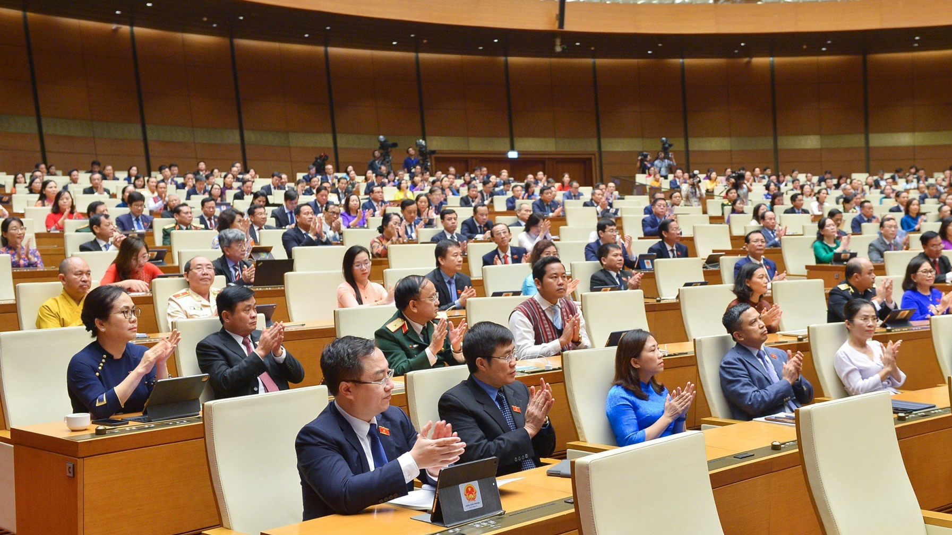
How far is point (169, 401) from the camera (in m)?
2.674
